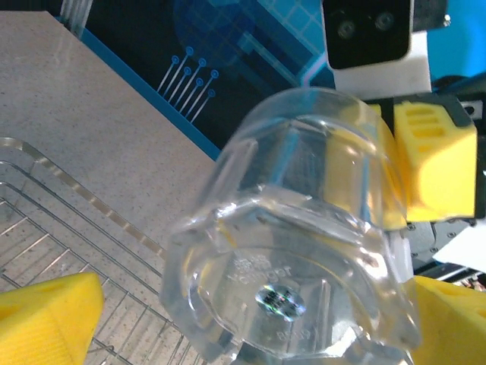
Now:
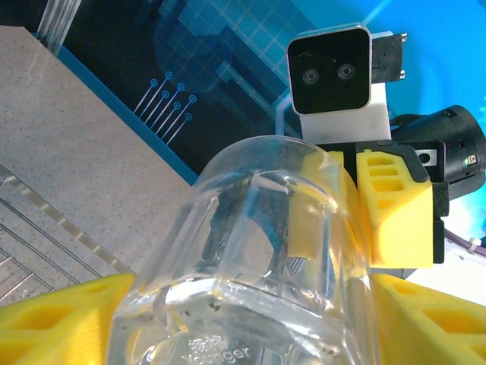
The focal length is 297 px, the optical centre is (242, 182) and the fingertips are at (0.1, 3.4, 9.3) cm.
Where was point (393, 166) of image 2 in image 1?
[434, 115]
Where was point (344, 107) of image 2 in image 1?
[382, 59]
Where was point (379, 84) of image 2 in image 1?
[420, 34]
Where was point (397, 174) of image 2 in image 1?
[438, 122]
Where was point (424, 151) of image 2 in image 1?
[469, 104]
